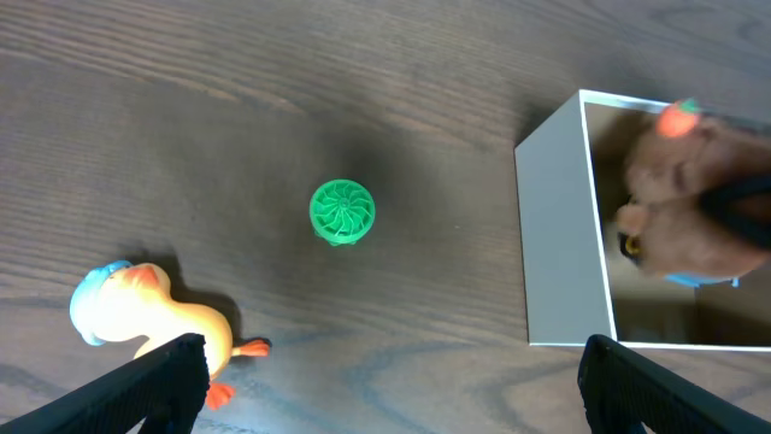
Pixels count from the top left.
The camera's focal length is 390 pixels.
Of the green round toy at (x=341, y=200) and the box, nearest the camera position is the box.
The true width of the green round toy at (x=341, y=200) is 2.0 inches.
